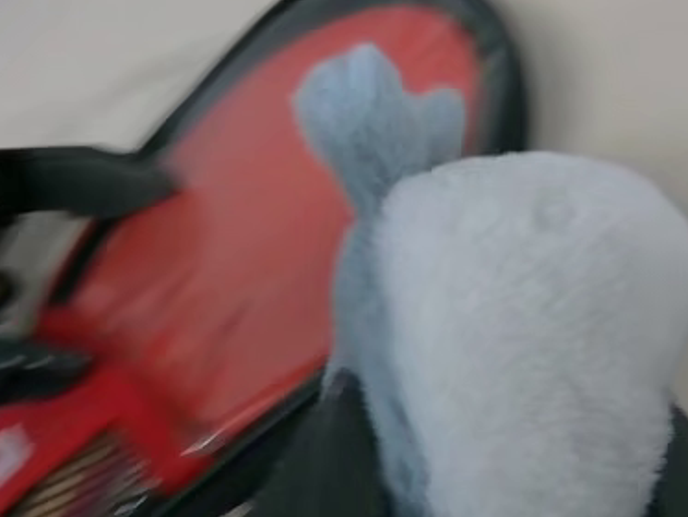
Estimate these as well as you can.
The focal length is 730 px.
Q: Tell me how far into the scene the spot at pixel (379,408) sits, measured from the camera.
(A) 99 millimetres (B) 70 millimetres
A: B
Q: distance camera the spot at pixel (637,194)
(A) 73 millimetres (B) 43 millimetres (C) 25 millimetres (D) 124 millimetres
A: A
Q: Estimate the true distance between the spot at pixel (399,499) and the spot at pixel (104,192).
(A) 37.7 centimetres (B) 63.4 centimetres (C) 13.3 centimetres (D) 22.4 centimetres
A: D
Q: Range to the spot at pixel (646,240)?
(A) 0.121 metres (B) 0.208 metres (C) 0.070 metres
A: C
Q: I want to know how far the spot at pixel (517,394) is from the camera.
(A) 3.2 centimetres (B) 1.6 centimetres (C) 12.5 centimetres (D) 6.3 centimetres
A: D
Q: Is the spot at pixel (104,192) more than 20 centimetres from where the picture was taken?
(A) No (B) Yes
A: B
